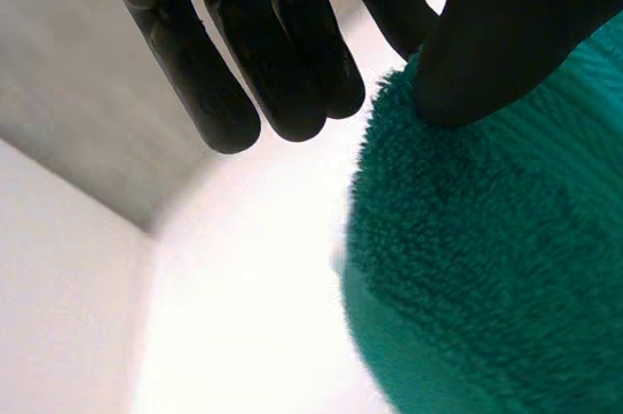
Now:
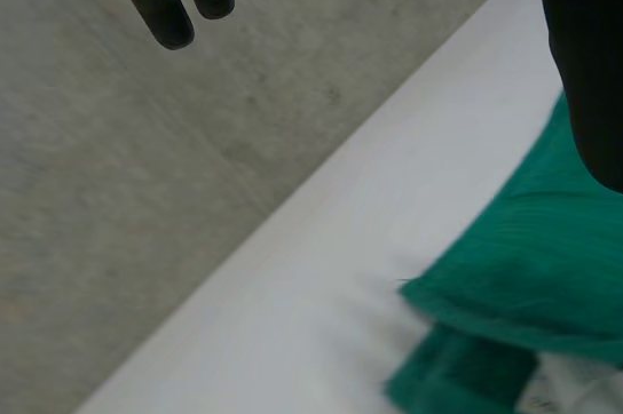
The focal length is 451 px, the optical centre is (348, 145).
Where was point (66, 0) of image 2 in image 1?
out of view
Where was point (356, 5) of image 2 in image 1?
out of view
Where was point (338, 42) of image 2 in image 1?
out of view
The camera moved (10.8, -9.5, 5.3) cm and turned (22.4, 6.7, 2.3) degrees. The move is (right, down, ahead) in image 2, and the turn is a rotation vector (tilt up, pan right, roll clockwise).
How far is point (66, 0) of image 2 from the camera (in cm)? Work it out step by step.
In image 1: out of view, so can't triangulate
Estimated depth ≈ 58.9 cm
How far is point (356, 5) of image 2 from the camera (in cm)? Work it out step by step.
In image 1: out of view, so can't triangulate
Estimated depth ≈ 77.9 cm
